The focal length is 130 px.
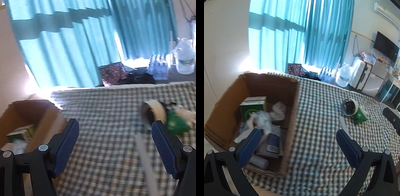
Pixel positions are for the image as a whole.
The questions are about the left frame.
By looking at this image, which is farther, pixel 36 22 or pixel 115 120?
pixel 36 22

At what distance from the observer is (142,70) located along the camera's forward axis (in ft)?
5.55

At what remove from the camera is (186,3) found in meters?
1.13

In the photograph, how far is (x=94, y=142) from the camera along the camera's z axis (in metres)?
0.38

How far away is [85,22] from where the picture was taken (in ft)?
4.06

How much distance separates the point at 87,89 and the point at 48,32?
0.63 meters

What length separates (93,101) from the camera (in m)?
0.51

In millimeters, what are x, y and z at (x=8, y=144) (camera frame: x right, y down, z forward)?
(-239, 125, 283)

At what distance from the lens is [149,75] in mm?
1503

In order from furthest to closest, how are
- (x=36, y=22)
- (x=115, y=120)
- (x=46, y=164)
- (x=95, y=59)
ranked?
(x=95, y=59), (x=36, y=22), (x=115, y=120), (x=46, y=164)

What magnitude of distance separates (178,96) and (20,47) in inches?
33.52

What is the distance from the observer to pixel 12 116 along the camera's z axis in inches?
16.29

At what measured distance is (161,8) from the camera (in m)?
1.38

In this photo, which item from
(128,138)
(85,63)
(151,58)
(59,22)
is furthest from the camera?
(151,58)

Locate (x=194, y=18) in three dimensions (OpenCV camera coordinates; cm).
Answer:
(121.1, -101.0, 116.5)

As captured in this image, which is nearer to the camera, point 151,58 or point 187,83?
point 187,83

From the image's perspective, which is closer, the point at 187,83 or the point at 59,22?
the point at 187,83

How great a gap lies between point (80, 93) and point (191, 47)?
1.45 m

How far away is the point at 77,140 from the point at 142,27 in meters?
1.85

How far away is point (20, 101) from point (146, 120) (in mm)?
399

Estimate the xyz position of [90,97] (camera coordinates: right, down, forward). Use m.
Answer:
(-0.028, -0.002, 0.527)

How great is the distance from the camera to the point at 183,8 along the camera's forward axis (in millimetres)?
1196

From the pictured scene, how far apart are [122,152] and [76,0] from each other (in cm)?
129.9
